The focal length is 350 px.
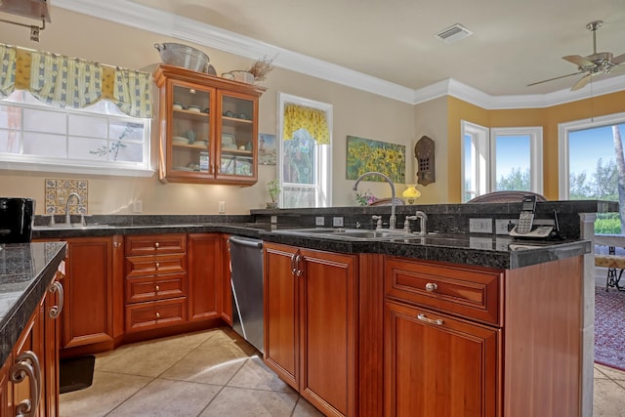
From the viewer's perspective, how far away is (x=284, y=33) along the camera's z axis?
11.9ft

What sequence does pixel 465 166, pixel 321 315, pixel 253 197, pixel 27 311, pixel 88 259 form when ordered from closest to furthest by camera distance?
1. pixel 27 311
2. pixel 321 315
3. pixel 88 259
4. pixel 253 197
5. pixel 465 166

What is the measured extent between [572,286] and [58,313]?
1828 millimetres

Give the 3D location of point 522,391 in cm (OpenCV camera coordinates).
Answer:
(66, 57, 110)

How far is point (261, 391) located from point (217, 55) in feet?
10.3

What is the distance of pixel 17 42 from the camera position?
2680 millimetres

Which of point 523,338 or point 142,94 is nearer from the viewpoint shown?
point 523,338

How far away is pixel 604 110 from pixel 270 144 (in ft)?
15.6

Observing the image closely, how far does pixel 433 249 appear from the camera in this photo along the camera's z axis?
3.98 ft

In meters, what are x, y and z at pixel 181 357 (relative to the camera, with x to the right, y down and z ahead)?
(-0.90, 1.03, 2.42)

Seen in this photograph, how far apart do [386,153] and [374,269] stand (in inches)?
151

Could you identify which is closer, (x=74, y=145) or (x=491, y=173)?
(x=74, y=145)

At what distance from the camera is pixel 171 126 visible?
3078 millimetres

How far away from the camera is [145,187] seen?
318 cm

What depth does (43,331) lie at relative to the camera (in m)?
0.92

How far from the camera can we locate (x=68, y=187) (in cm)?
285

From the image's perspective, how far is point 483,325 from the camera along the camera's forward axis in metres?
1.08

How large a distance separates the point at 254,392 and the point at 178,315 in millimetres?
1064

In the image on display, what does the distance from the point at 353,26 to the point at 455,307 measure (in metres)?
3.21

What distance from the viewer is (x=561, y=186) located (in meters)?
5.43

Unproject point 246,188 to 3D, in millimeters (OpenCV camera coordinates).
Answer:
(-701, -208, 3754)

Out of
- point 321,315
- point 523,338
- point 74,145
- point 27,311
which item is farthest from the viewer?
point 74,145
